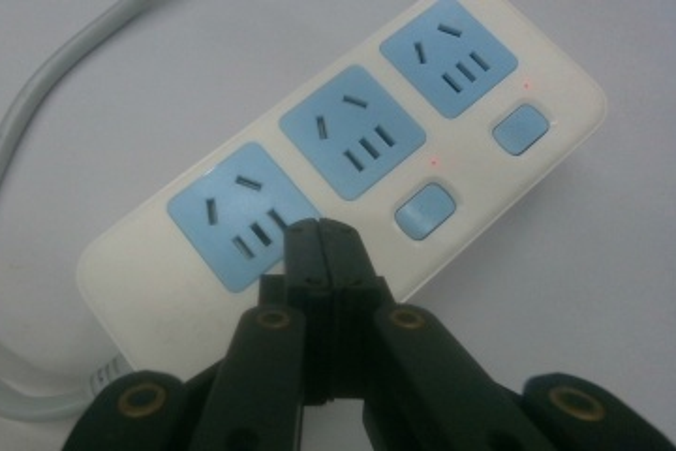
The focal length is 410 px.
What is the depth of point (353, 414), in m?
0.13
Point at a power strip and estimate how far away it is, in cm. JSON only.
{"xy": [415, 138], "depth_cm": 12.4}
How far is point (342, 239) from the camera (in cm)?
9.0
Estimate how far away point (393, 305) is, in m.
0.07
